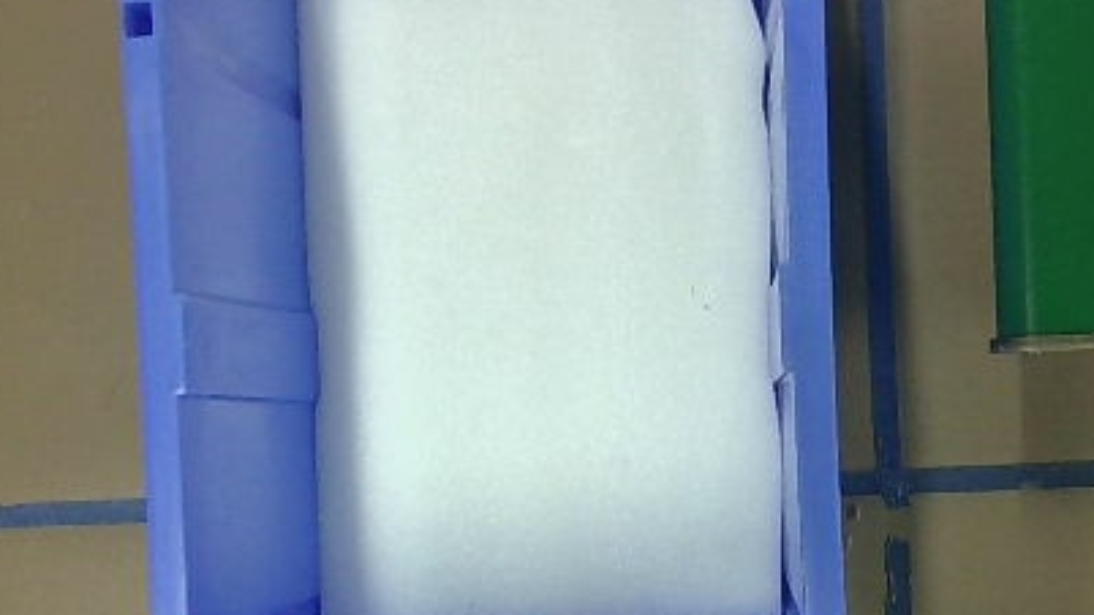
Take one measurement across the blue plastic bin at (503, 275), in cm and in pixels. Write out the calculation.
Physical size ≈ 19.9 cm
Opposite edges: (140, 288), (828, 265)
Size in the image = sqrt((828 - 140)^2 + (288 - 265)^2) = 688 px
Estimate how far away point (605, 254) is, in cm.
46.2
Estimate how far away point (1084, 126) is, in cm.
40.9
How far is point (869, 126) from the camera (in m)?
0.482
